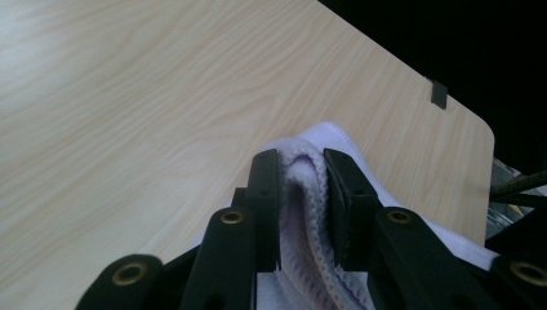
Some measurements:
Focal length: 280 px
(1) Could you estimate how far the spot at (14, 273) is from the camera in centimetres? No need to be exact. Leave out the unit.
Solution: 14
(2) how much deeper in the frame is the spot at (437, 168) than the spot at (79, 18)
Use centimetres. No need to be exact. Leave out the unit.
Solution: 5
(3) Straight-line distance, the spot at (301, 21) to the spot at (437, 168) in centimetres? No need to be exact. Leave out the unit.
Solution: 23
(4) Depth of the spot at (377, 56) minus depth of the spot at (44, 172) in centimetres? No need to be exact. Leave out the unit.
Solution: 18
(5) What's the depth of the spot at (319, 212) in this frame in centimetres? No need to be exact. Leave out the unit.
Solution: 9
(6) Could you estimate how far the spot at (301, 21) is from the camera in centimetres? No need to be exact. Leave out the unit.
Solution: 34
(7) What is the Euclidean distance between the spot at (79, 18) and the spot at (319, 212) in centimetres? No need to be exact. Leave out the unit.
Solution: 27
